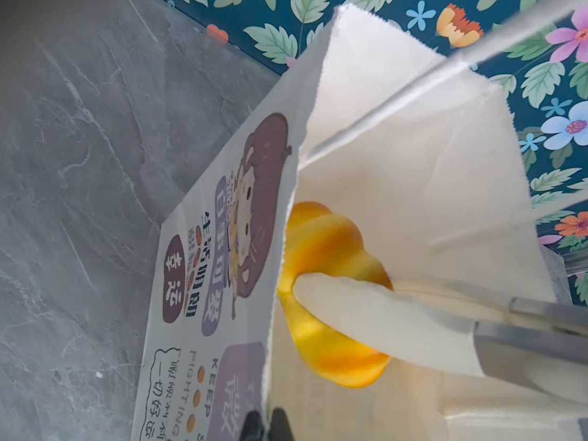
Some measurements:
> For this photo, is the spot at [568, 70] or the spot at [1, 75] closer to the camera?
spot at [1, 75]
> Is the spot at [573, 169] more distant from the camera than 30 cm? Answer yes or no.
Yes.
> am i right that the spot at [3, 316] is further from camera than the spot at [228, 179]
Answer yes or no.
Yes.
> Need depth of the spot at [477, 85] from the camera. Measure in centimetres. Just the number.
17.7
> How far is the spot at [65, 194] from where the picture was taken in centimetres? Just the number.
30.5
